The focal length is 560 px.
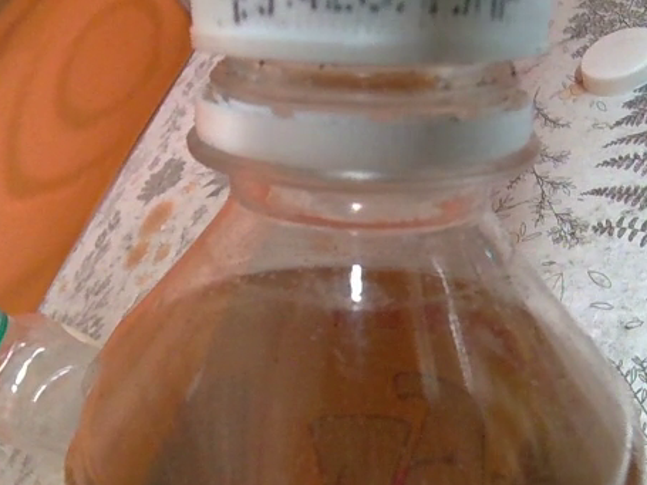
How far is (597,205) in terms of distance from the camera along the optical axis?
0.253 meters

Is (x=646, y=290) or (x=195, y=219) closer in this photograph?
(x=646, y=290)

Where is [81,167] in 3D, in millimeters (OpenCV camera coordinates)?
(-273, -85, 643)

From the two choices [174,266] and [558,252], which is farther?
[174,266]

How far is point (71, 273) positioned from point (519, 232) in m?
0.431

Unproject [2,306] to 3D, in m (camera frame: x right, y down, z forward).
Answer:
(-0.316, 0.063, 0.551)

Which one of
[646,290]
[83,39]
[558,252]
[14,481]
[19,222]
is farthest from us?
[83,39]

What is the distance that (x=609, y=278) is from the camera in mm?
228

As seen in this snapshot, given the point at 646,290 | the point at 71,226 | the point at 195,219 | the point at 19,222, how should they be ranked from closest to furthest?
1. the point at 646,290
2. the point at 195,219
3. the point at 19,222
4. the point at 71,226

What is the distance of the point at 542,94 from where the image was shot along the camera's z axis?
32.0 cm

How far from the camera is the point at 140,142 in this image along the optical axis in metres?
0.649

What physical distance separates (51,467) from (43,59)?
0.451 meters

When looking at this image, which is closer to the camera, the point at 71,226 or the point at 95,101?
the point at 71,226

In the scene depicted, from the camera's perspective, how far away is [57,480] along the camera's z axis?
1.167ft

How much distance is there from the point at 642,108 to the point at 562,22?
0.105 metres

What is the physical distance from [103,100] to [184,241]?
0.316m

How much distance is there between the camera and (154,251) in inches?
18.52

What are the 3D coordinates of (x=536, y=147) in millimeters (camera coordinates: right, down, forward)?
(110, -49, 286)

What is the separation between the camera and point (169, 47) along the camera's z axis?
0.763m

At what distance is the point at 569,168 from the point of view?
0.276 m

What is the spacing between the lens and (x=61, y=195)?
0.620 m

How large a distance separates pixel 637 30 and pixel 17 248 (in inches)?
22.31

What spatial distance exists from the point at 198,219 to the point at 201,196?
2.9 centimetres
